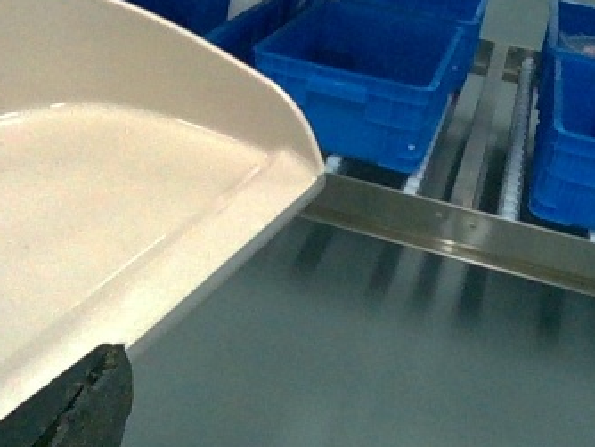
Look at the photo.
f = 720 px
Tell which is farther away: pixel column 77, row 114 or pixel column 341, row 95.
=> pixel column 341, row 95
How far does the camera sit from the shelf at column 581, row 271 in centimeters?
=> 109.3 cm
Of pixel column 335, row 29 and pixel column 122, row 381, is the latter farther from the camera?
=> no
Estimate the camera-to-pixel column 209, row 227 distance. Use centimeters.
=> 26.3 cm
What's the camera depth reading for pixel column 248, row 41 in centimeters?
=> 137.2 cm
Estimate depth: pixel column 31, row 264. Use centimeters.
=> 26.1 cm
